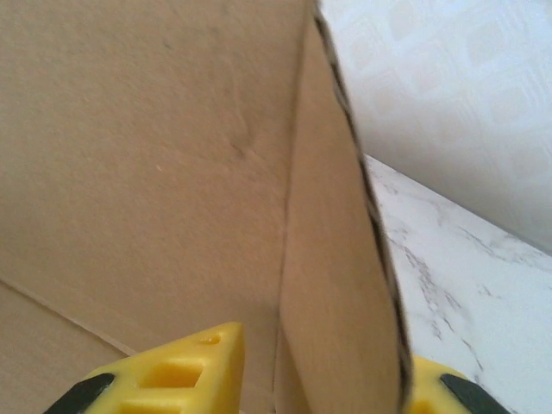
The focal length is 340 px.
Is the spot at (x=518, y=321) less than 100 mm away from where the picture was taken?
no

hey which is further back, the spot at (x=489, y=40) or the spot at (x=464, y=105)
the spot at (x=464, y=105)

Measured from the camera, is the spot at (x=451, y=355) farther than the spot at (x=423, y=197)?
no

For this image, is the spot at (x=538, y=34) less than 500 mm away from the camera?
yes

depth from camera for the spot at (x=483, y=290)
241 mm

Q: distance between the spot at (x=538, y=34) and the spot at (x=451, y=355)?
206 mm

